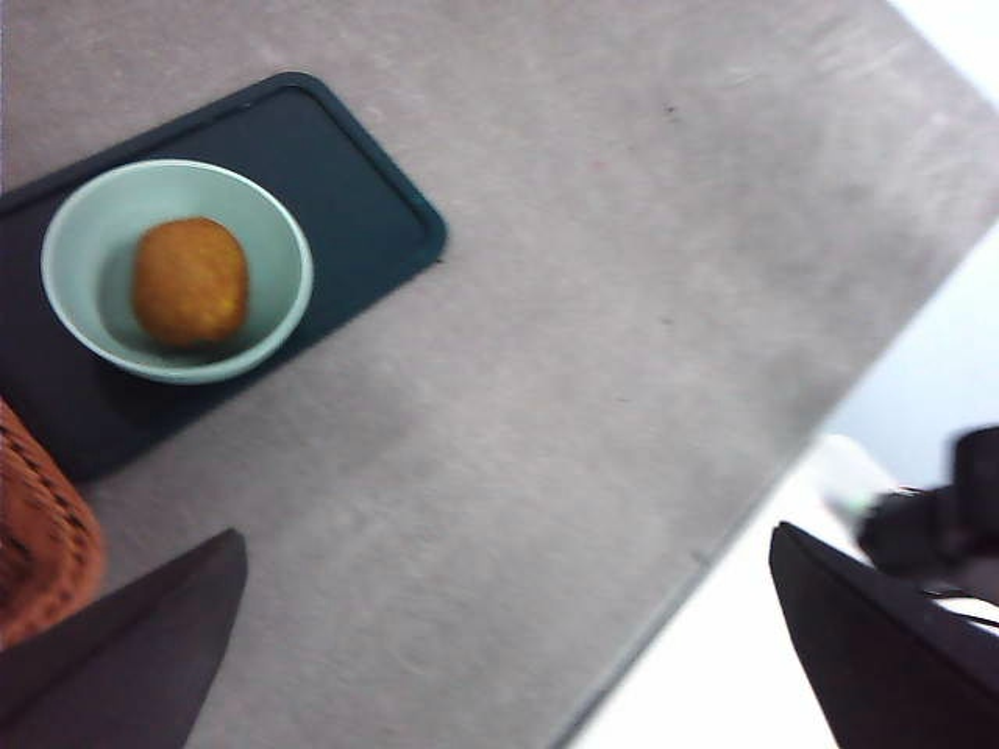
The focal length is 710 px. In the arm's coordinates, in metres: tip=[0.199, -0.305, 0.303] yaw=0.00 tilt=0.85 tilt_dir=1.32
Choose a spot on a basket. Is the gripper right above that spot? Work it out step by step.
Basket: pixel (50, 531)
Spot straight below the gripper: (366, 667)
Gap right in the picture ≈ -0.139 m
Gap up in the picture ≈ 0.045 m
Picture right, in the arm's axes = (cos(yaw), sin(yaw)) = (cos(0.00), sin(0.00)) = (1.000, 0.000)
Picture up, in the arm's axes = (-sin(yaw), cos(yaw)) = (0.000, 1.000)
Move = gap right · picture right + gap up · picture up = -0.139 · (1.000, 0.000) + 0.045 · (0.000, 1.000) = (-0.139, 0.045) m
New position = tip + move = (0.199, -0.305) + (-0.139, 0.045) = (0.060, -0.260) m
Distance to move = √((-0.139)² + 0.045²) = 0.146 m
Lined up (within 0.02 m)? 0.146 ≥ 0.02, so no
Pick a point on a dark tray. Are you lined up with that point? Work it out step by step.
Dark tray: pixel (283, 131)
Spot straight below the gripper: (366, 667)
Gap right in the picture ≈ -0.083 m
Gap up in the picture ≈ 0.321 m
Picture right, in the arm's axes = (cos(yaw), sin(yaw)) = (cos(0.00), sin(0.00)) = (1.000, 0.000)
Picture up, in the arm's axes = (-sin(yaw), cos(yaw)) = (0.000, 1.000)
Move = gap right · picture right + gap up · picture up = -0.083 · (1.000, 0.000) + 0.321 · (0.000, 1.000) = (-0.083, 0.321) m
New position = tip + move = (0.199, -0.305) + (-0.083, 0.321) = (0.116, 0.016) m
Distance to move = √((-0.083)² + 0.321²) = 0.332 m
Lined up (within 0.02 m)? 0.332 ≥ 0.02, so no
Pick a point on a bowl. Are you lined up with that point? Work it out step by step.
Bowl: pixel (95, 230)
Spot straight below the gripper: (366, 667)
Gap right in the picture ≈ -0.160 m
Gap up in the picture ≈ 0.203 m
Picture right, in the arm's axes = (cos(yaw), sin(yaw)) = (cos(0.00), sin(0.00)) = (1.000, 0.000)
Picture up, in the arm's axes = (-sin(yaw), cos(yaw)) = (0.000, 1.000)
Move = gap right · picture right + gap up · picture up = -0.160 · (1.000, 0.000) + 0.203 · (0.000, 1.000) = (-0.160, 0.203) m
New position = tip + move = (0.199, -0.305) + (-0.160, 0.203) = (0.039, -0.102) m
Distance to move = √((-0.160)² + 0.203²) = 0.258 m
Lined up (within 0.02 m)? 0.258 ≥ 0.02, so no
